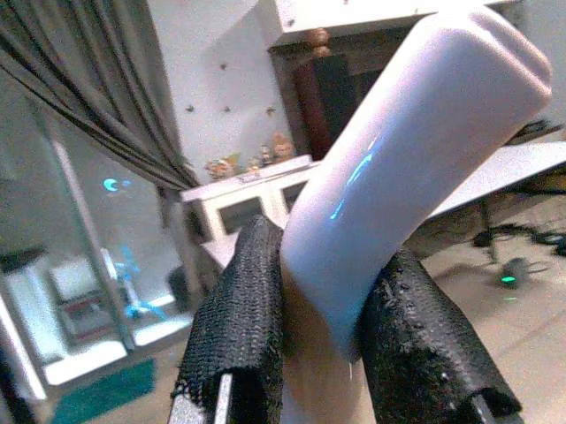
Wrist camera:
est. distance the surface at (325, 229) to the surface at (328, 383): 0.039 metres
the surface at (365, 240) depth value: 0.067 metres
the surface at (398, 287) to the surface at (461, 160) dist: 0.026 metres
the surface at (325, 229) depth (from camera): 0.068 metres
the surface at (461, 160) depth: 0.064 metres
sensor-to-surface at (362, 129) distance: 0.067 metres
